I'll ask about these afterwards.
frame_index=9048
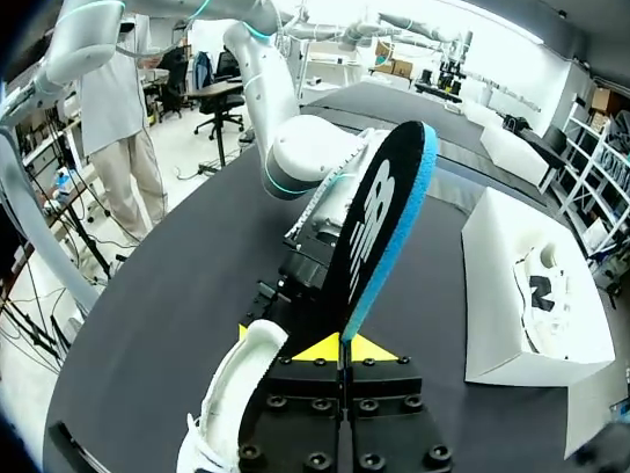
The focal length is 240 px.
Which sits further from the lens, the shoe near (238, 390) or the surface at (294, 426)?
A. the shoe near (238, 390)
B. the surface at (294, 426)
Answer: A
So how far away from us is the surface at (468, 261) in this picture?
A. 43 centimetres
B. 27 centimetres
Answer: A
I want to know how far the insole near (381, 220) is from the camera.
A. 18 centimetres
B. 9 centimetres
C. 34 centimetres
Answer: B
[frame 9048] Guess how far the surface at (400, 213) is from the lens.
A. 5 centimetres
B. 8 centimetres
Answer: B
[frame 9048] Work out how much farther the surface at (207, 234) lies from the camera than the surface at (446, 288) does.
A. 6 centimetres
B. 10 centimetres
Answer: A
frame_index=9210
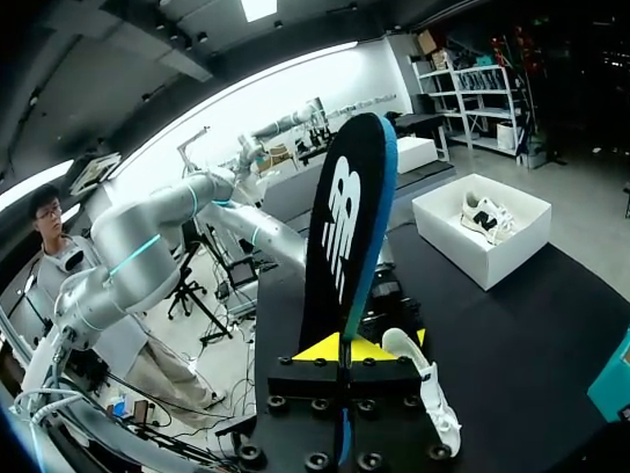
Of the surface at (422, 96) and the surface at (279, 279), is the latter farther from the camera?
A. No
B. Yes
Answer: A
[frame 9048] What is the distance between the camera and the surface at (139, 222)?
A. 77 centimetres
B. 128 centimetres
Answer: B
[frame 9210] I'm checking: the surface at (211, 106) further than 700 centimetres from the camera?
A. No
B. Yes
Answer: A
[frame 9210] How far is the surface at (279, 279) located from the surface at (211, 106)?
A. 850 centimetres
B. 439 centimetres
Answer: B
